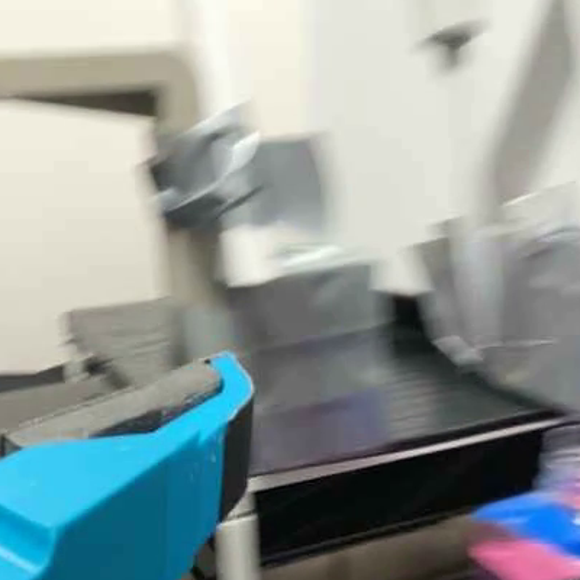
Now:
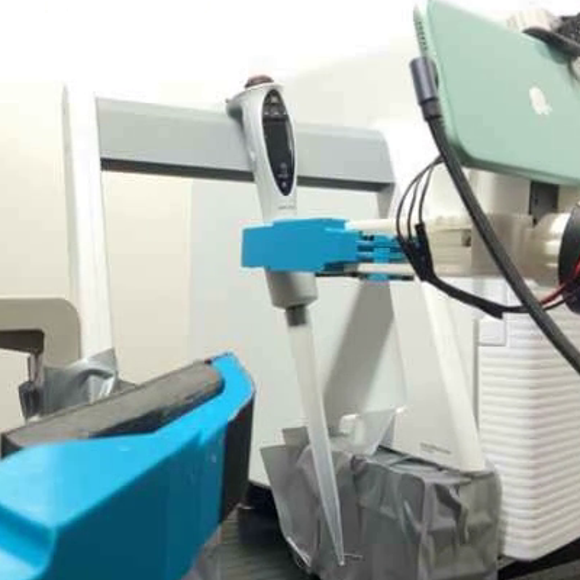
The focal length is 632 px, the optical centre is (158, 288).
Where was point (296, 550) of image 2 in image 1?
[448, 350]
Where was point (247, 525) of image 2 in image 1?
[384, 336]
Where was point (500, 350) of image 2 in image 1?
out of view
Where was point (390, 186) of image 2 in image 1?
out of view
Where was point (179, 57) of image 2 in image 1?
out of view
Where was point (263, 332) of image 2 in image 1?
[400, 122]
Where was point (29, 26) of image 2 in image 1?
out of view
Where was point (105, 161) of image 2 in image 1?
out of view
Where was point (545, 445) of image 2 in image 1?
out of view
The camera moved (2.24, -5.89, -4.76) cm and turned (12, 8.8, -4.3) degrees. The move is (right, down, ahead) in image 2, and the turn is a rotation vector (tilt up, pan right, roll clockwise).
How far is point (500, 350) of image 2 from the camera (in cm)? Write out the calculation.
Match in image 1: out of view, so can't triangulate
Depth ≈ 50.1 cm
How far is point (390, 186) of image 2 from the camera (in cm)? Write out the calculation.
Match in image 1: out of view, so can't triangulate
Depth ≈ 53.3 cm
